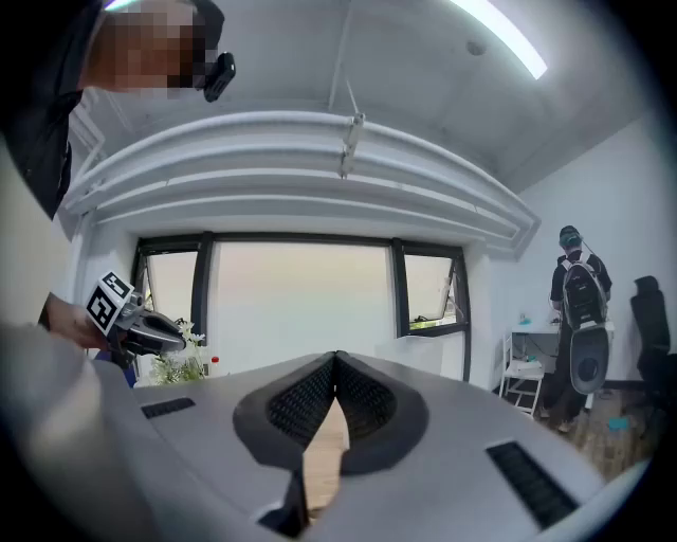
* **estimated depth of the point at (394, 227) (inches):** 45.2
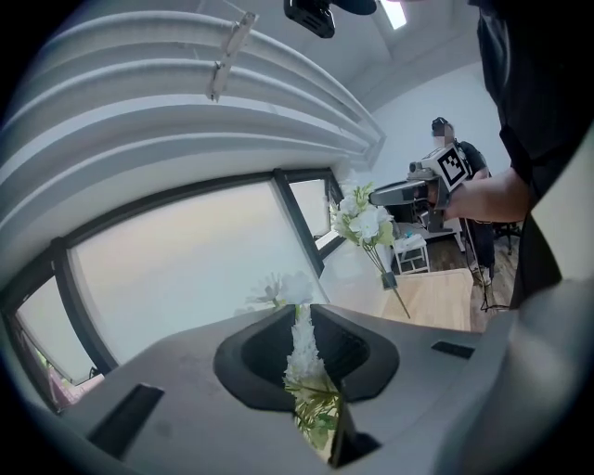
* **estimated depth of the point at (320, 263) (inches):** 48.6
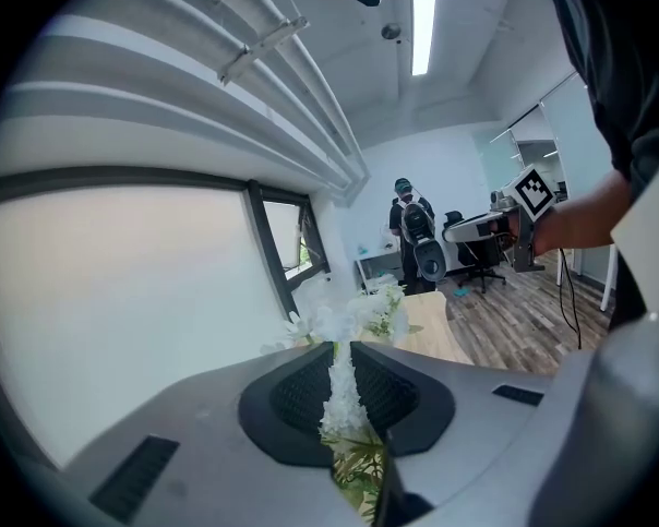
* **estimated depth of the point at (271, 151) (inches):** 36.9
